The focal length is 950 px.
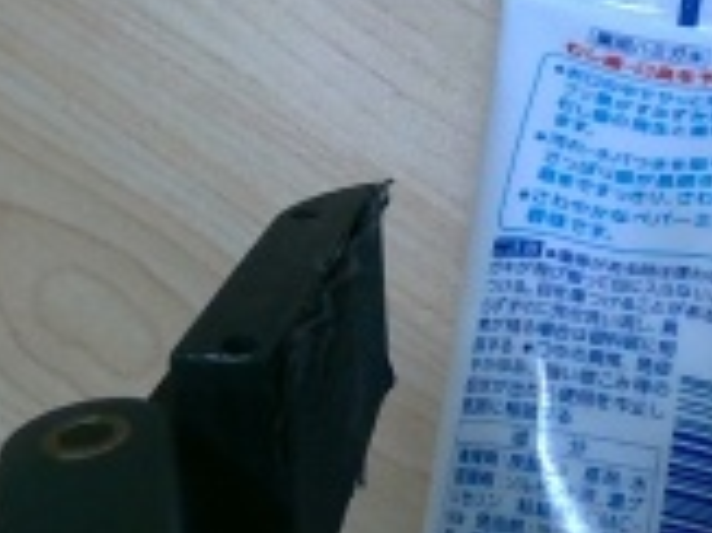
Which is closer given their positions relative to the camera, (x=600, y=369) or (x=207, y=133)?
(x=600, y=369)

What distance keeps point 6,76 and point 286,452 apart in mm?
128

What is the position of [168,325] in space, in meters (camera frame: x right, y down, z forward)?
(-0.029, 0.009, 0.163)

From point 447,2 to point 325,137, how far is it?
0.031 metres

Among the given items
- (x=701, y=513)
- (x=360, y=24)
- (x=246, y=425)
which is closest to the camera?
(x=246, y=425)

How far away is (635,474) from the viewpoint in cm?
11.1

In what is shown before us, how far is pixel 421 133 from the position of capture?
15.7 cm

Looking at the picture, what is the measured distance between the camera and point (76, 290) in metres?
0.169

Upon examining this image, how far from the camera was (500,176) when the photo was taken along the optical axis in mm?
135

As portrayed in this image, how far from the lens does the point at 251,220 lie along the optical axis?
0.163m

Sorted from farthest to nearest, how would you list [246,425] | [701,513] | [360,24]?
[360,24], [701,513], [246,425]

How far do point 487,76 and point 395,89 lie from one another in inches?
0.61

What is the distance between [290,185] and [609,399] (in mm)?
69

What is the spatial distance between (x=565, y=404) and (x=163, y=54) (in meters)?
0.097

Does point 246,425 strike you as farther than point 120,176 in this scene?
No

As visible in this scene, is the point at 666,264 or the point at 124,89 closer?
the point at 666,264

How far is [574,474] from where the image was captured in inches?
4.47

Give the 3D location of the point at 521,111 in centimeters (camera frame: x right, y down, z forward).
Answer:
(2.5, -2.3, 13.8)

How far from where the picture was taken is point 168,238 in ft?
0.544

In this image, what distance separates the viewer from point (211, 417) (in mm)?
72

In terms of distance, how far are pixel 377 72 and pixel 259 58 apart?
0.069 feet

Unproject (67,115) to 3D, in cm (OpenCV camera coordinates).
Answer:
(-4.8, -2.6, 17.5)

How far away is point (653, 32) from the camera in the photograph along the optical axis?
5.59 inches
